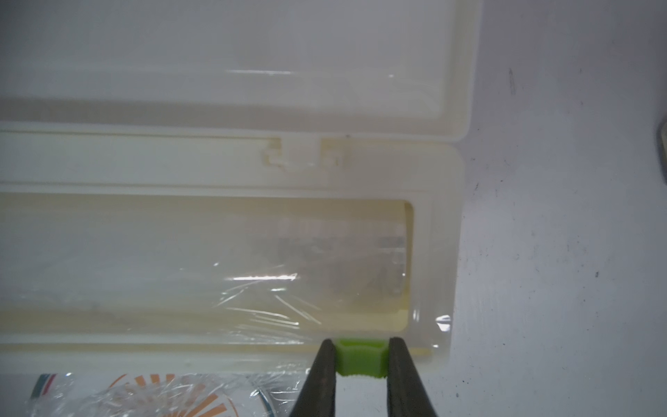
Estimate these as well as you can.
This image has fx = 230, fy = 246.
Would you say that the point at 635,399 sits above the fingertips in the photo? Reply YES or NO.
NO
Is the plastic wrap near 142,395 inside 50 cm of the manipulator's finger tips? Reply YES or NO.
YES
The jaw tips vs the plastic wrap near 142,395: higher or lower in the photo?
higher
